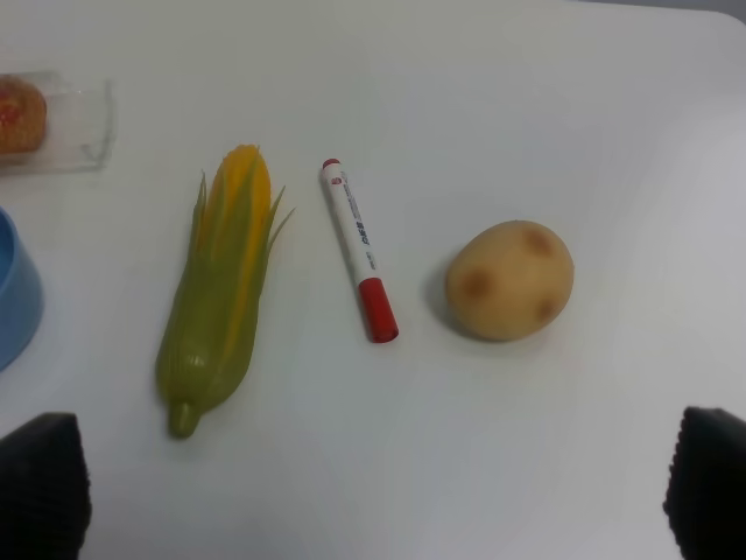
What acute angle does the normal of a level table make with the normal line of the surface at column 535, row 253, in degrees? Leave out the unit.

10

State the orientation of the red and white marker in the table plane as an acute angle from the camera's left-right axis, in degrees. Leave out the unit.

76

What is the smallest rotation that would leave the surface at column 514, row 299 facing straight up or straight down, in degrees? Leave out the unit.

52

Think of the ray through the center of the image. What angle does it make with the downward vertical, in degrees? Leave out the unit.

35

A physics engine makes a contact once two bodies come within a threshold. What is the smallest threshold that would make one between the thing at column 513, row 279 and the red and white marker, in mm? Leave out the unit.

31

